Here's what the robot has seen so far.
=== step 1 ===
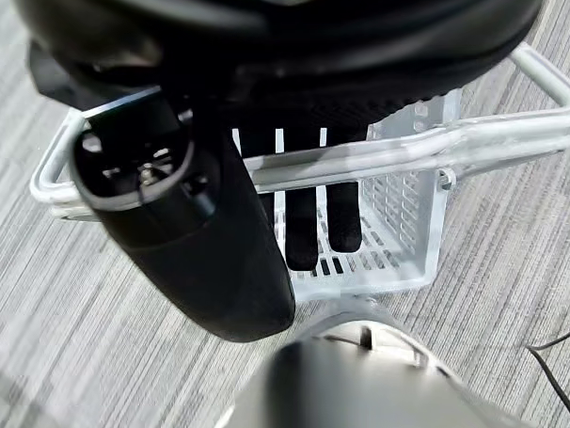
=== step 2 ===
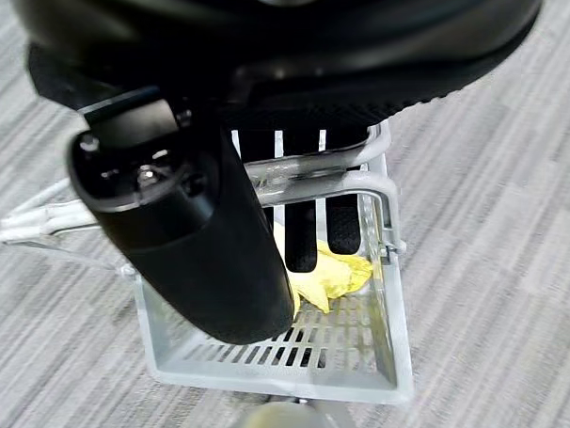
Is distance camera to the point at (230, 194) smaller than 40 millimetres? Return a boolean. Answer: False
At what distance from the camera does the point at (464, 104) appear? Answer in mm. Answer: Roughly 715 millimetres
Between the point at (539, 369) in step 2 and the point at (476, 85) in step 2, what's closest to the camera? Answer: The point at (539, 369) in step 2
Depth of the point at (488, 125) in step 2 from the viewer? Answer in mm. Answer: Roughly 692 millimetres
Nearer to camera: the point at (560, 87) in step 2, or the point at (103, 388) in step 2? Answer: The point at (103, 388) in step 2
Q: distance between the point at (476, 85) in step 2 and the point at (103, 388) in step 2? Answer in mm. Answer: Roughly 1110 millimetres
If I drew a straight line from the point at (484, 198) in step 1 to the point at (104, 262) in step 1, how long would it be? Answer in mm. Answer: Roughly 880 millimetres
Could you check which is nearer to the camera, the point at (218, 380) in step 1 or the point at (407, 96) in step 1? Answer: The point at (407, 96) in step 1
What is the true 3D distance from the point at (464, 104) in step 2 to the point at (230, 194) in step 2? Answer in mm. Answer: Roughly 838 millimetres
